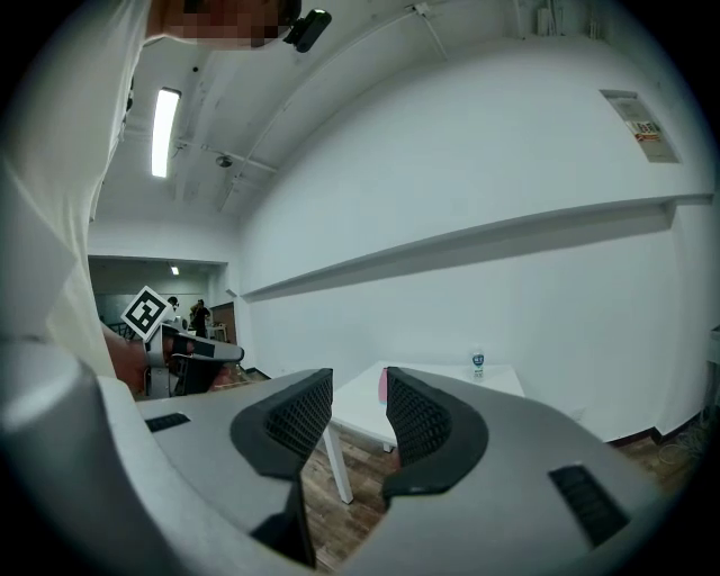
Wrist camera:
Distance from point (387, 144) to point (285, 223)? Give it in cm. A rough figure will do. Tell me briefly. Between point (285, 223) and point (387, 144), the distance is 136 cm.
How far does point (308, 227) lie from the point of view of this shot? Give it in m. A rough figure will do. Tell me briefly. The distance from the camera to point (308, 227) is 1.53 m.
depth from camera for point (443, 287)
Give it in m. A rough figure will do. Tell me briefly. Point (443, 287) is at a depth of 0.95 m.
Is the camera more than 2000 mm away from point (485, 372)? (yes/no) No.
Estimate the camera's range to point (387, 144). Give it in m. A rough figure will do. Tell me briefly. Point (387, 144) is at a depth of 1.02 m.
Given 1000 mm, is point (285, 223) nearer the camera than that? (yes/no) No.
